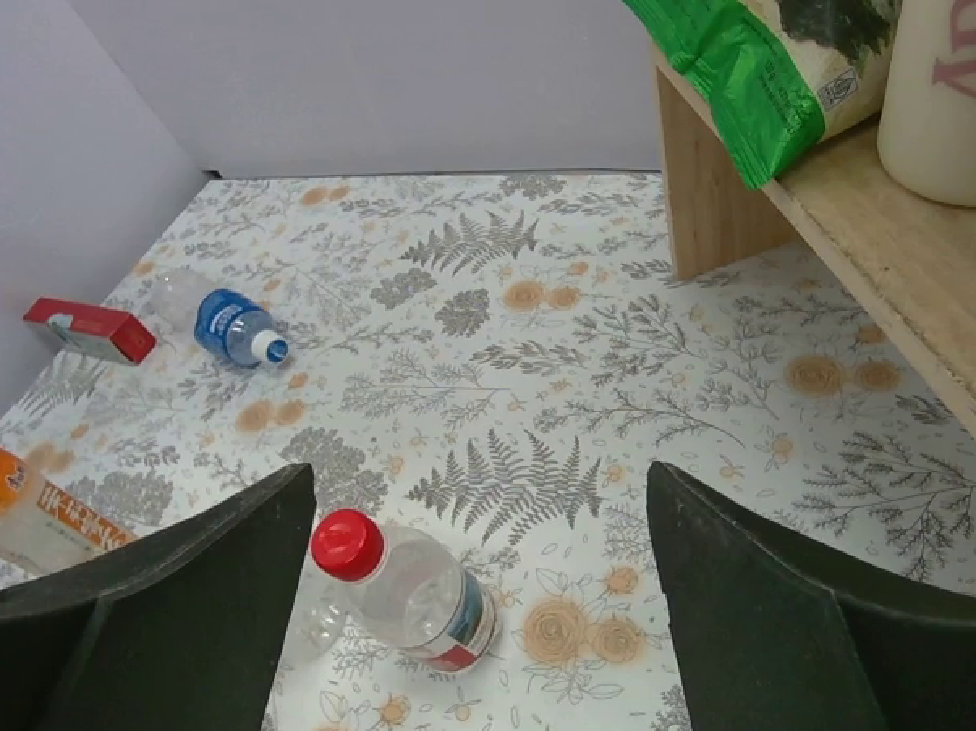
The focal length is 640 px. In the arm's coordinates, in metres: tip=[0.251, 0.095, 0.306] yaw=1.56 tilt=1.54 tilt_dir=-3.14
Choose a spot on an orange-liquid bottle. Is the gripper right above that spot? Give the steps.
Orange-liquid bottle: at (21, 518)
Where the gripper would land: (639, 722)
Error right in the picture ≈ -0.382 m
Error up in the picture ≈ 0.119 m
Picture right, in the arm's axes = (cos(yaw), sin(yaw)) = (cos(1.56), sin(1.56)) = (0.011, 1.000)
Picture up, in the arm's axes = (-sin(yaw), cos(yaw)) = (-1.000, 0.011)
Move = error right × picture right + error up × picture up = -0.382 × (0.011, 1.000) + 0.119 × (-1.000, 0.011) = (-0.123, -0.381) m
New position = tip + move = (0.251, 0.095) + (-0.123, -0.381) = (0.128, -0.286) m
Length of the move = √((-0.123)² + (-0.381)²) = 0.400 m
Lined up (within 0.02 m)? 0.400 ≥ 0.02, so no
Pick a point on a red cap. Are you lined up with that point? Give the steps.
Red cap: at (345, 540)
Where the gripper would land: (639, 722)
Error right in the picture ≈ -0.106 m
Error up in the picture ≈ 0.051 m
Picture right, in the arm's axes = (cos(yaw), sin(yaw)) = (cos(1.56), sin(1.56)) = (0.011, 1.000)
Picture up, in the arm's axes = (-sin(yaw), cos(yaw)) = (-1.000, 0.011)
Move = error right × picture right + error up × picture up = -0.106 × (0.011, 1.000) + 0.051 × (-1.000, 0.011) = (-0.052, -0.105) m
New position = tip + move = (0.251, 0.095) + (-0.052, -0.105) = (0.199, -0.010) m
Length of the move = √((-0.052)² + (-0.105)²) = 0.117 m
Lined up (within 0.02 m)? 0.117 ≥ 0.02, so no
